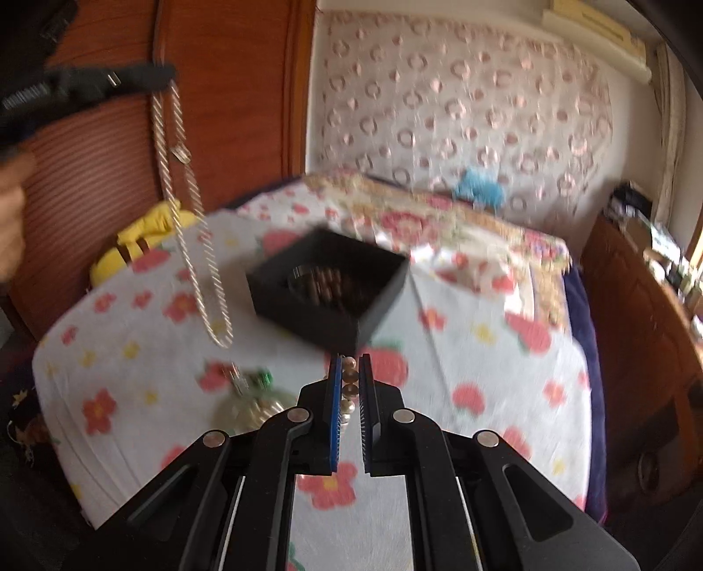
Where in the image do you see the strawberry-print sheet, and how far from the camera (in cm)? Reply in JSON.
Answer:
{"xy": [475, 364], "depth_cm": 25.8}

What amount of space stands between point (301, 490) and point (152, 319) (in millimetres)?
261

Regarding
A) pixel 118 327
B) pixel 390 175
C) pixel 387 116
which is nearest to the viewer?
pixel 118 327

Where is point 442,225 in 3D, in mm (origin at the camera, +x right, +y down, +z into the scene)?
(411, -317, 1132)

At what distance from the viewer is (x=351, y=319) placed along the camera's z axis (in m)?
0.215

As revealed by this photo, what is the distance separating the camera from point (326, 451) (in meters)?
0.068

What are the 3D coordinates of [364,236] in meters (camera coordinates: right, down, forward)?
(0.048, -0.208, 0.936)

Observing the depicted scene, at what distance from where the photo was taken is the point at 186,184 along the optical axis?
0.825 m

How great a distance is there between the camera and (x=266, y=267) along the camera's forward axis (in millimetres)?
276

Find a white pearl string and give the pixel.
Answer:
(349, 377)

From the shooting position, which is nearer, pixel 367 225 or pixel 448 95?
pixel 367 225

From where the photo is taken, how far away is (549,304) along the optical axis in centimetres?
77.6

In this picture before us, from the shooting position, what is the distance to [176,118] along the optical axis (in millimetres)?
632

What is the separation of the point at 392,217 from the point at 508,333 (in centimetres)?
93.4

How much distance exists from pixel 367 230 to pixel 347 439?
0.854 metres

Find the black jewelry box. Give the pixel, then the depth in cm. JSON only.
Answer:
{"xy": [330, 289], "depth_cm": 28.0}

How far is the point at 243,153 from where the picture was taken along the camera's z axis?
3.319 ft

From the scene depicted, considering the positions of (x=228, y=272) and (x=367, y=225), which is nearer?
(x=228, y=272)

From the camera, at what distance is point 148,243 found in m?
0.551

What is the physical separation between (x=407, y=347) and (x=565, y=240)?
2.108 metres
